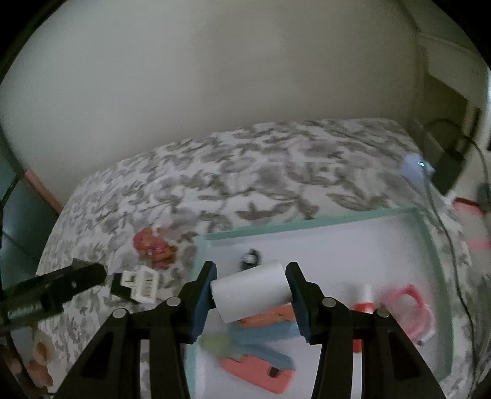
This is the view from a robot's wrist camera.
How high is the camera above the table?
8.4 in
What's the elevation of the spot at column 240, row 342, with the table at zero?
0.9 in
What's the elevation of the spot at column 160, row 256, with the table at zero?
0.7 in
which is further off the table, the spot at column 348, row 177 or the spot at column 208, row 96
the spot at column 208, row 96
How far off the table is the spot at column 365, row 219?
0.7 in
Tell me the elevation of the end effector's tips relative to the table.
3.6 in
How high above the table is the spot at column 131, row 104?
6.4 in
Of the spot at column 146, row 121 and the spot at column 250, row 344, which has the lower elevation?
the spot at column 250, row 344
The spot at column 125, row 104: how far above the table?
6.8 in
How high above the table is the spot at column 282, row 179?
0.0 in
